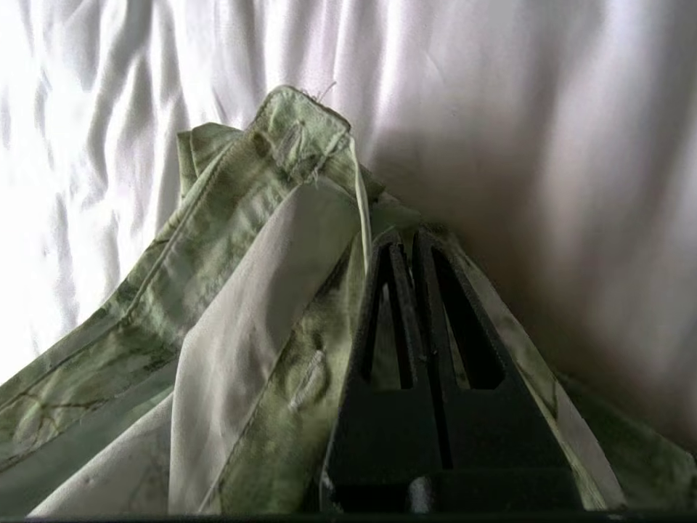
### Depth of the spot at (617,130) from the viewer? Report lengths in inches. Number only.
5.1

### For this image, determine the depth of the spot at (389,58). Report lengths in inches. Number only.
6.5

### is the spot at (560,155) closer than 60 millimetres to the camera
nope

